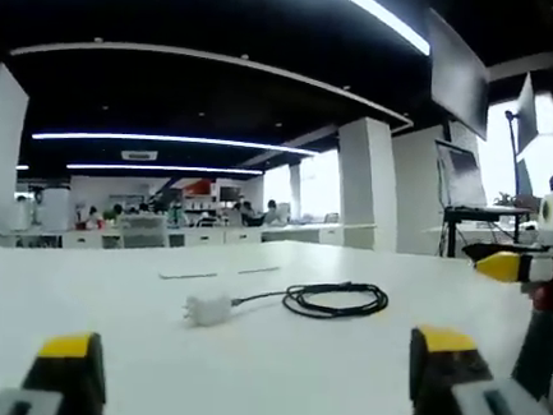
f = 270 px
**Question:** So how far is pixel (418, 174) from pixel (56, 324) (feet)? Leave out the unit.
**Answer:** 18.7

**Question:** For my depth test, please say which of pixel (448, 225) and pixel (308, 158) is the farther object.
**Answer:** pixel (308, 158)

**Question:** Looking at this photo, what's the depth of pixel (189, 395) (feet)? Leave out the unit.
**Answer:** 0.5

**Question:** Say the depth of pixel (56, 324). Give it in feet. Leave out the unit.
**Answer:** 0.7

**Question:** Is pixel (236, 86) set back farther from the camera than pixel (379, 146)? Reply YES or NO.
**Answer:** NO.

